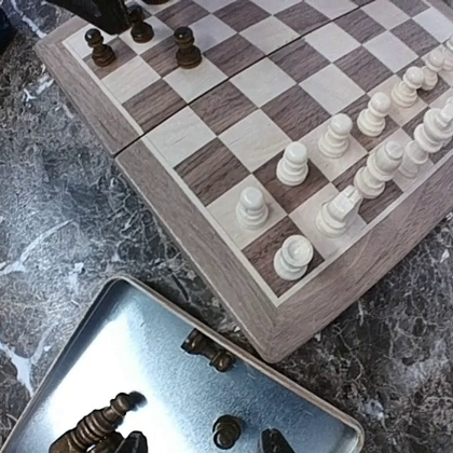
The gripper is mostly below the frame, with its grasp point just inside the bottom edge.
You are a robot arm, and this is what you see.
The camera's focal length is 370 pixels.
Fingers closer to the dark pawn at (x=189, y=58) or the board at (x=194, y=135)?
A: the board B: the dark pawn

A

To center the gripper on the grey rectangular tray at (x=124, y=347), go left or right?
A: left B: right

A

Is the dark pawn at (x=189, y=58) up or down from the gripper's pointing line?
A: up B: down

A

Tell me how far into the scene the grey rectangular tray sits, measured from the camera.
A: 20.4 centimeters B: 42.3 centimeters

A

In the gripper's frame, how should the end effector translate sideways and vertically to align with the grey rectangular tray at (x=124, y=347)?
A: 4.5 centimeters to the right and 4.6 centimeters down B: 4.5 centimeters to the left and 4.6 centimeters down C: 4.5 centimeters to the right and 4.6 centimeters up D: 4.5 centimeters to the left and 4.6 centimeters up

B

